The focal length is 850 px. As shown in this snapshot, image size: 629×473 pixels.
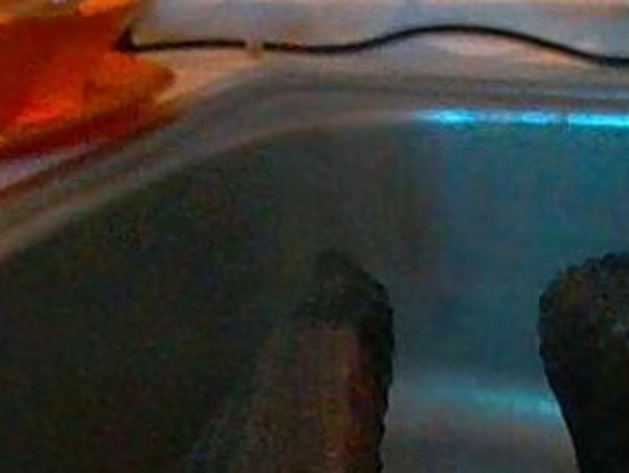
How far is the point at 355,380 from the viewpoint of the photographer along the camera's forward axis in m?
0.07

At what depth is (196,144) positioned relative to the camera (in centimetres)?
38.6

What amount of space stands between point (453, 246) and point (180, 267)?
13.5 cm

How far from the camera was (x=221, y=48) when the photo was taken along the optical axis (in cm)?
54.4

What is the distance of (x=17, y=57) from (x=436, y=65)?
0.21 meters

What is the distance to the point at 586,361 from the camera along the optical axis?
0.09 m

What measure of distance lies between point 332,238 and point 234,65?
0.14 metres

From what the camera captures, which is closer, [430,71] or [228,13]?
[430,71]

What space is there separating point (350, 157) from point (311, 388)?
13.50 inches

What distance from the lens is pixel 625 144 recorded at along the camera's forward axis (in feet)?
1.21

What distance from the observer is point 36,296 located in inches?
11.88

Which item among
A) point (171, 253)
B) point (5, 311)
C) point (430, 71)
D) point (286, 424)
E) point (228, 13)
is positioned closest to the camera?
point (286, 424)

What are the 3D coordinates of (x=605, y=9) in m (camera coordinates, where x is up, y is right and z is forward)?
(0.118, 0.151, 0.424)

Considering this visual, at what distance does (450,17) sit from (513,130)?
0.11m

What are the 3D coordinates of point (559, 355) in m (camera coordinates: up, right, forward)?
(-0.014, 0.029, 0.096)

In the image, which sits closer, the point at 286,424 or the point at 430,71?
the point at 286,424

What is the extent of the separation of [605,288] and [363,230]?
1.071ft

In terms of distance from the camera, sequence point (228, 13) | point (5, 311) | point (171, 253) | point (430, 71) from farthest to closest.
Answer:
point (228, 13)
point (430, 71)
point (171, 253)
point (5, 311)

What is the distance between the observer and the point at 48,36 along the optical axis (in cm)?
36.7

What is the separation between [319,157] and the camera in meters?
0.41

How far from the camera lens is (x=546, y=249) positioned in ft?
1.31

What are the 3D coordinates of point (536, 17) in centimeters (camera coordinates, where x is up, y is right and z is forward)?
(11.8, 12.0, 44.6)
